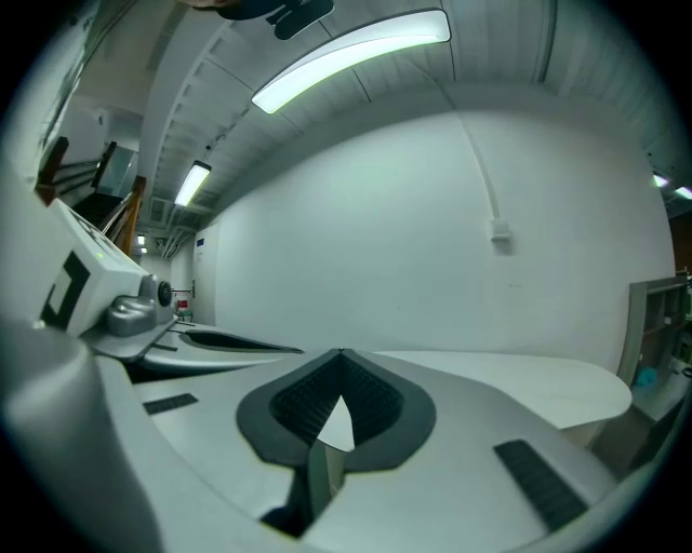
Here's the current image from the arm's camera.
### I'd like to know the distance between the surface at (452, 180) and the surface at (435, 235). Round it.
0.33m

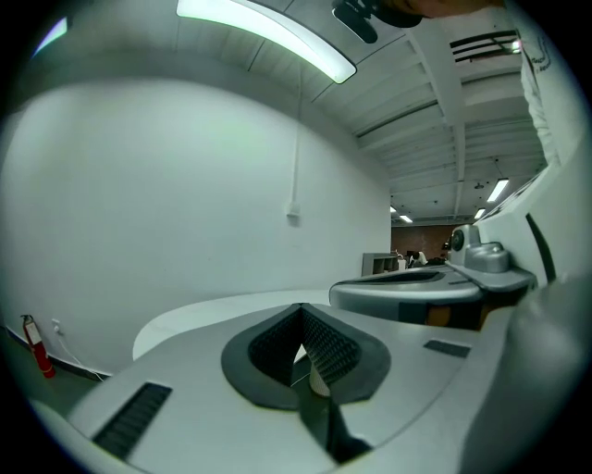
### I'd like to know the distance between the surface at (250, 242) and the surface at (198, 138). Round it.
0.73m

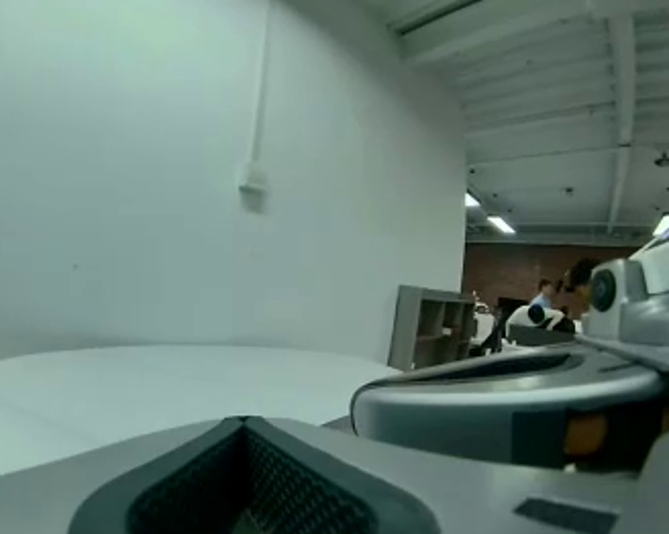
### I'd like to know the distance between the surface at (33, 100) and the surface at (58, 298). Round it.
0.55m

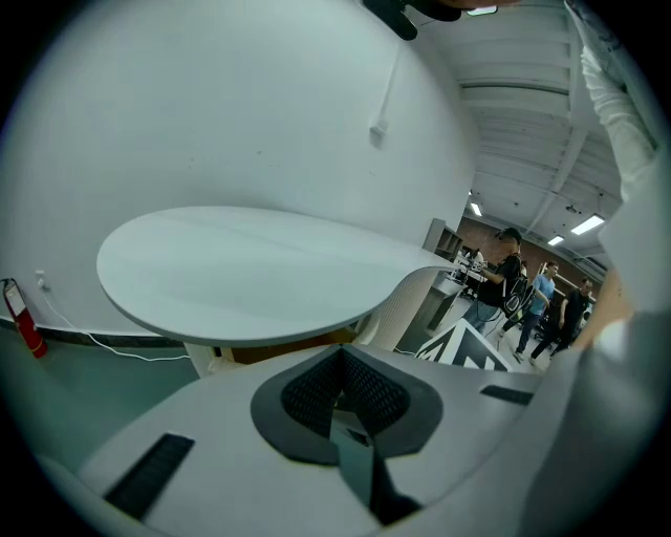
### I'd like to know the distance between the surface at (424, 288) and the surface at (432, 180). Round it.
1.01m

